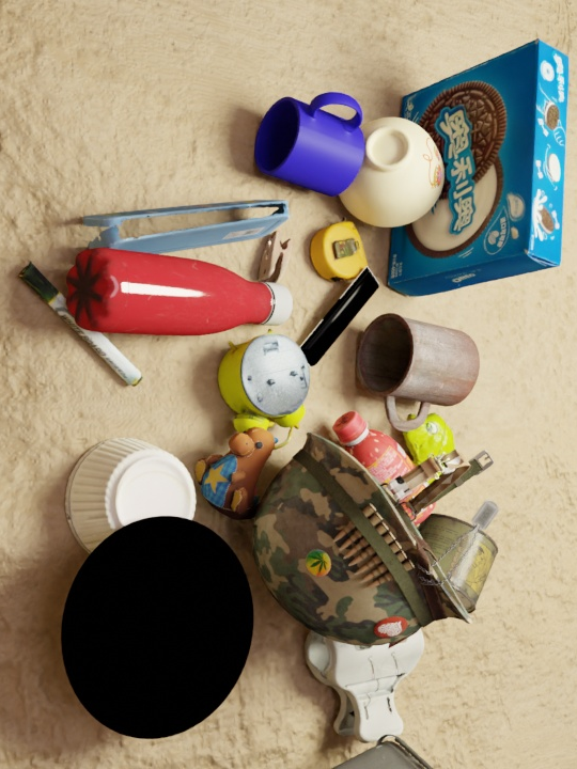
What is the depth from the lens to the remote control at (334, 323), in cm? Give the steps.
Edges: (373, 274), (305, 357)
True size parallel to the image plane ~ 11.4 cm
Size in pixels = sqrt((373 - 305)**2 + (357 - 274)**2) = 107 px
Focal length ~ 980 px
Distance = focal length * true size / size in pixels = 980 * 11.4 / 107 = 104.4 cm
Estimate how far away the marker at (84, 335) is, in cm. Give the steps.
Edges: (23, 268), (139, 383)
True size parallel to the image plane ~ 14.7 cm
Size in pixels = sqrt((139 - 23)**2 + (383 - 268)**2) = 163 px
Distance = focal length * true size / size in pixels = 980 * 14.7 / 163 = 88.4 cm
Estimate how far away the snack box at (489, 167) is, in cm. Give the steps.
Edges: (486, 61), (473, 285)
True size parallel to the image plane ~ 24.4 cm
Size in pixels = sqrt((486 - 473)**2 + (285 - 61)**2) = 224 px
Distance = focal length * true size / size in pixels = 980 * 24.4 / 224 = 106.8 cm
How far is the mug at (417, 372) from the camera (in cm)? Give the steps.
Edges: (355, 372), (478, 372)
True size parallel to the image plane ~ 13.4 cm
Size in pixels = 478 - 355 = 123 px
Distance = focal length * true size / size in pixels = 980 * 13.4 / 123 = 106.8 cm
